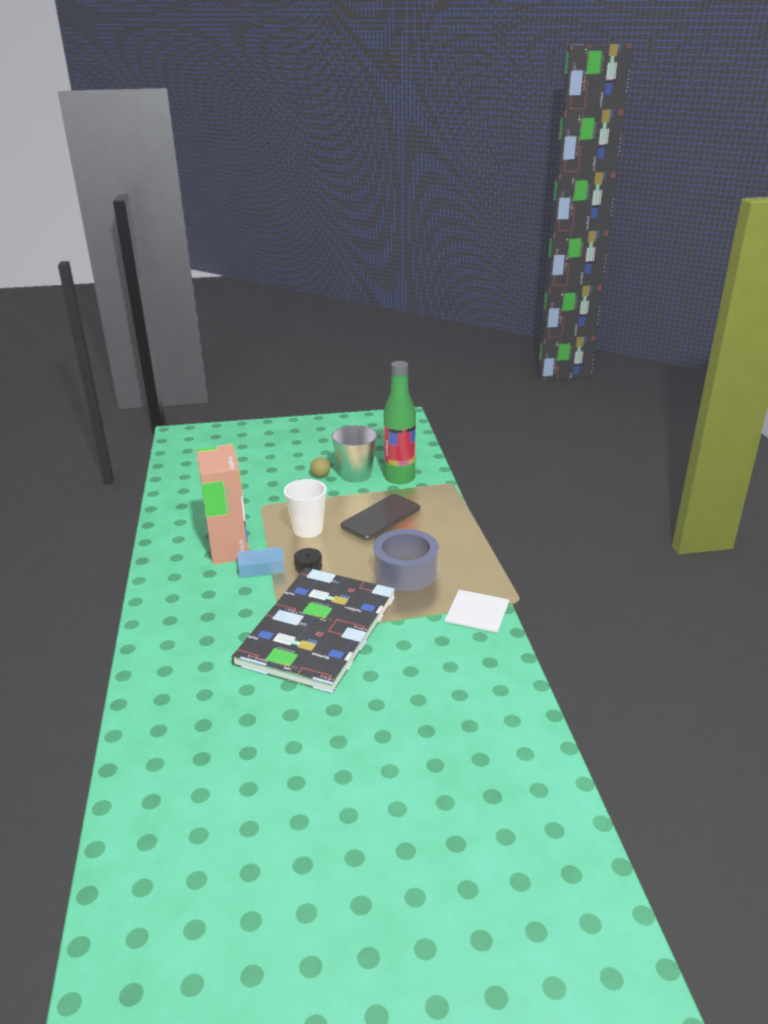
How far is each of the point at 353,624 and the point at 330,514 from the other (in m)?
0.336

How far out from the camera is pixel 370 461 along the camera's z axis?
5.241ft

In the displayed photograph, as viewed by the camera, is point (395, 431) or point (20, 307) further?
point (20, 307)

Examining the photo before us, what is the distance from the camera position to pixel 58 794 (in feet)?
6.420

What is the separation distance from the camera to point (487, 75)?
4057 millimetres

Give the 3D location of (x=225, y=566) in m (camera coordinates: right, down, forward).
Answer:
(-0.260, 0.089, 1.379)

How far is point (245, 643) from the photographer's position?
3.885 feet

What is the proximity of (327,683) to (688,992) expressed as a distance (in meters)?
0.538

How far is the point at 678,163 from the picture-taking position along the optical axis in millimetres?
3765

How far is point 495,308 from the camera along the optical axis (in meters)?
4.593

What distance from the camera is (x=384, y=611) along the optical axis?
126.7 cm

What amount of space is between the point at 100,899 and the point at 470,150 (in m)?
4.136

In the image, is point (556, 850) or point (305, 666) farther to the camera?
point (305, 666)

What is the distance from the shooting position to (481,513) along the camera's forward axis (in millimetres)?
2995

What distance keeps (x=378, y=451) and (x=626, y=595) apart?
1.203 meters

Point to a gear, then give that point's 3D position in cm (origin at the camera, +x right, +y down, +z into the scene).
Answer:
[307,559], at (-12.3, 7.6, 134.8)

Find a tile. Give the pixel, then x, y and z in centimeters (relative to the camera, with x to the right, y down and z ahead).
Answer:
(477, 611), at (14.0, 14.9, 126.1)

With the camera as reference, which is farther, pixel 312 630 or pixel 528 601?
pixel 528 601

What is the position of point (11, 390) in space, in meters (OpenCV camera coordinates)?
(-1.768, -0.577, 3.993)
